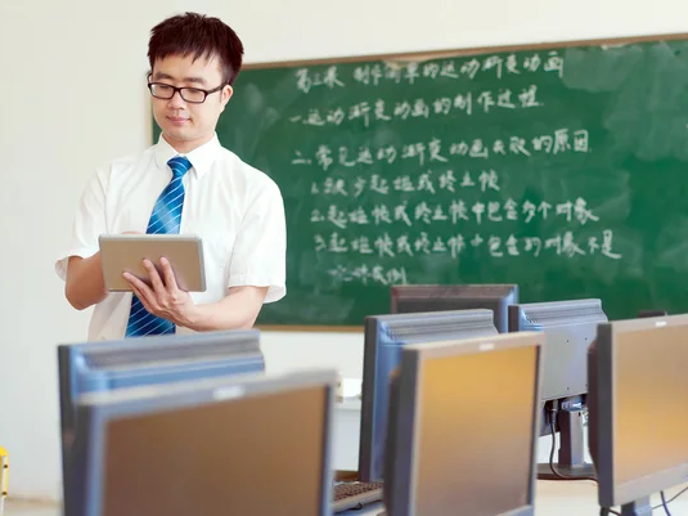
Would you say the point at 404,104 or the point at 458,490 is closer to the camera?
the point at 458,490

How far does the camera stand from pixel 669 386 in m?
1.93

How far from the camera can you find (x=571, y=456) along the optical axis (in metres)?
2.74

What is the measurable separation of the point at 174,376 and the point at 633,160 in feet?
10.0

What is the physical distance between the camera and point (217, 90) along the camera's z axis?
229cm

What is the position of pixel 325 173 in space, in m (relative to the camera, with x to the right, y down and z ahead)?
(-0.08, -0.37, 4.41)

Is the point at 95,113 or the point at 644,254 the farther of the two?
the point at 95,113

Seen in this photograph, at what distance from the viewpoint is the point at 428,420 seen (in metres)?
1.39

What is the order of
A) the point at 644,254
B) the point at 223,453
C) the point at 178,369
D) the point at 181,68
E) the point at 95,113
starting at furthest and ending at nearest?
the point at 95,113, the point at 644,254, the point at 181,68, the point at 178,369, the point at 223,453

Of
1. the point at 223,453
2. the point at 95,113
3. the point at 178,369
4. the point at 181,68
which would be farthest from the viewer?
the point at 95,113

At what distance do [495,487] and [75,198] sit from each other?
3577 mm

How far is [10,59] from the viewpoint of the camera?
16.0 ft

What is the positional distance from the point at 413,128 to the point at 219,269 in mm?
2120

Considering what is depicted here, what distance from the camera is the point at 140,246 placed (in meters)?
2.09

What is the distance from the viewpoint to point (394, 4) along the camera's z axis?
4281 millimetres

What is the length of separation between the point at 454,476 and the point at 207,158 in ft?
3.78

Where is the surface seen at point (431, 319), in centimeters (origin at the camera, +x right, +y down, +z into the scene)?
(16, 11, 187)

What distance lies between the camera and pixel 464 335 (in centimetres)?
192

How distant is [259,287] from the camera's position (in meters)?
2.28

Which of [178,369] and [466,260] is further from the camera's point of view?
[466,260]

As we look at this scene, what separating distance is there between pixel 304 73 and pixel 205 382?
354 cm

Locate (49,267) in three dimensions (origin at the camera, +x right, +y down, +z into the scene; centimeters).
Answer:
(-139, 4, 482)

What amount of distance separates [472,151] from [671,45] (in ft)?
2.82
